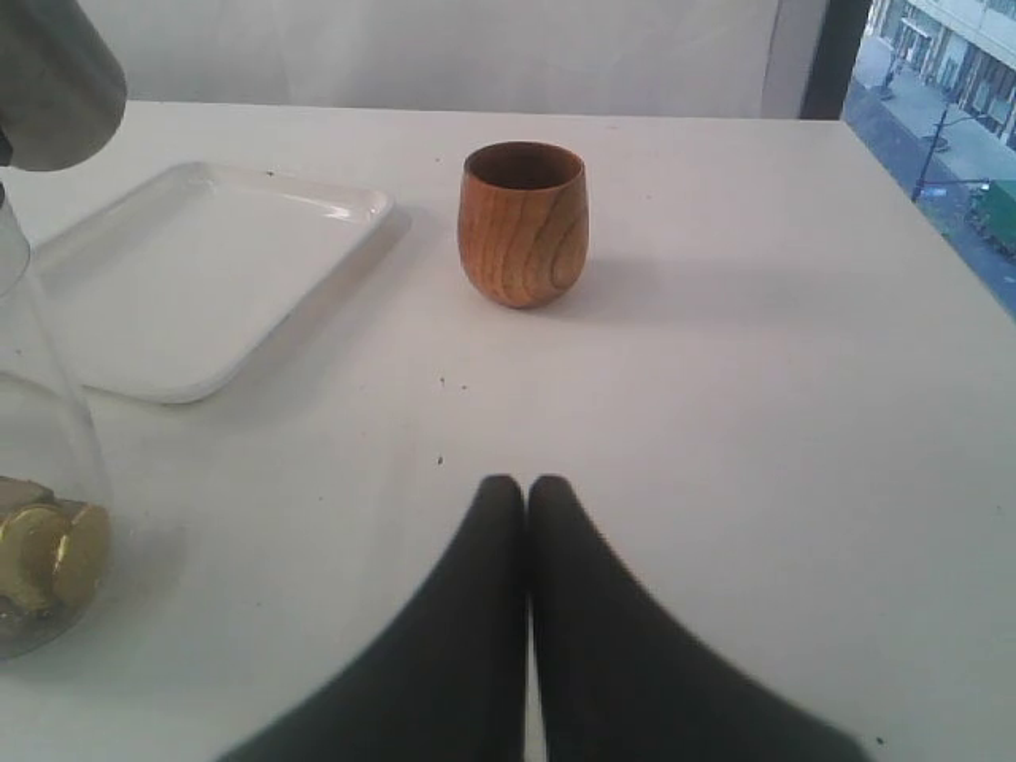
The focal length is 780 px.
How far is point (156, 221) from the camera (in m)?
0.54
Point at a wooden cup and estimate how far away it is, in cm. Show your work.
Pixel: (523, 224)
Edges: (523, 142), (523, 308)
Size in the image = 308 - 142 = 166 px
True size ≈ 9.7 cm
Distance from the camera = focal length × true size / size in the image = 780 × 9.7 / 166 = 45.6 cm
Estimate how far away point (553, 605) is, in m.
0.08
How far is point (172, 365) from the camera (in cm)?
41.1
